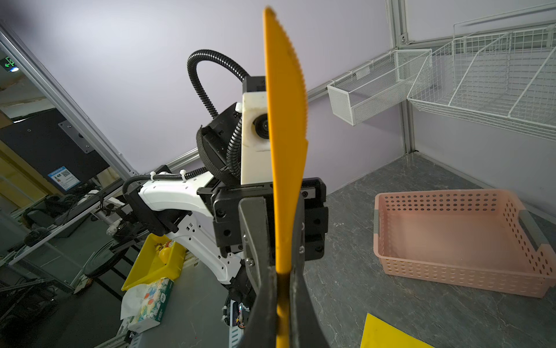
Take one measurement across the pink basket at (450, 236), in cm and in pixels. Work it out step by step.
Physical span ≈ 23.0 cm
Opposite edges: (459, 284), (473, 189)
Span in pixels = √((473 - 459)² + (284 - 189)²) = 96 px
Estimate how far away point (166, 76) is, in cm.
60.1
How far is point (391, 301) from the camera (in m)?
0.460
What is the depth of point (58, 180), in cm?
65.1
